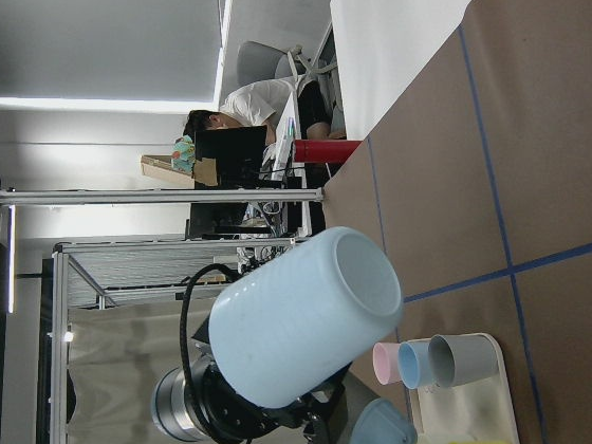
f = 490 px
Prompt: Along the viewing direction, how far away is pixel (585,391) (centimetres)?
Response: About 55.9 cm.

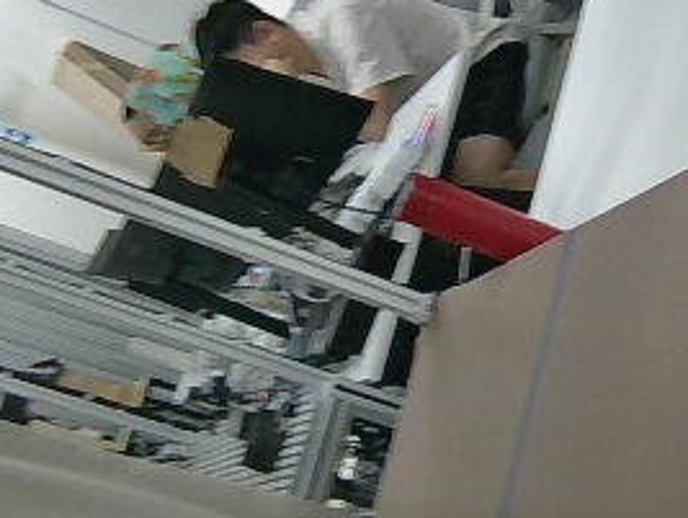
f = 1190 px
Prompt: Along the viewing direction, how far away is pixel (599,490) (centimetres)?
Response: About 96.9 cm.

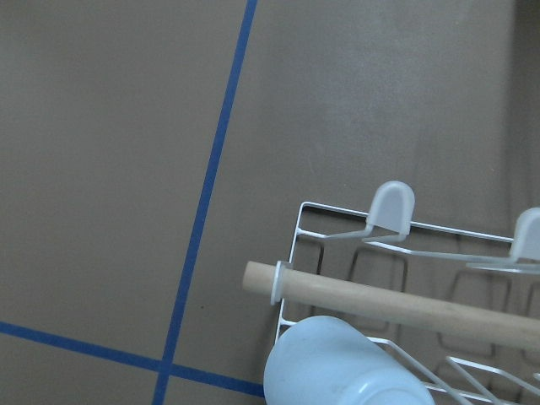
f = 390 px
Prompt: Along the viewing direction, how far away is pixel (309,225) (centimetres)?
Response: About 34.9 cm.

